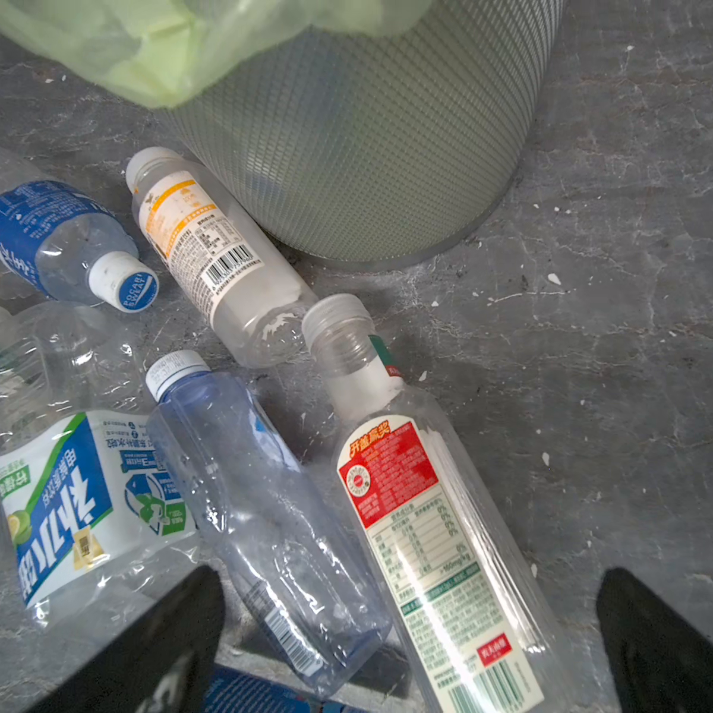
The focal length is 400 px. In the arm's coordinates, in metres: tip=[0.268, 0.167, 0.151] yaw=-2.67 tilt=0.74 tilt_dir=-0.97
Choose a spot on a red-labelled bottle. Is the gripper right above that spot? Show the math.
Red-labelled bottle: pixel (423, 524)
Where the gripper would land: (428, 536)
Error right in the picture ≈ -0.001 m
Error up in the picture ≈ 0.004 m
Picture right, in the arm's axes = (cos(yaw), sin(yaw)) = (cos(-2.67), sin(-2.67)) = (-0.891, -0.454)
Picture up, in the arm's axes = (-sin(yaw), cos(yaw)) = (0.454, -0.891)
Move = error right * picture right + error up * picture up = -0.001 * (-0.891, -0.454) + 0.004 * (0.454, -0.891) = (0.003, -0.003) m
Goal = tip + move = (0.268, 0.167) + (0.003, -0.003) = (0.271, 0.164) m
Distance to move = sqrt(0.003^2 + (-0.003)^2) = 0.004 m
Lined up (within 0.02 m)? 0.004 < 0.02, so yes
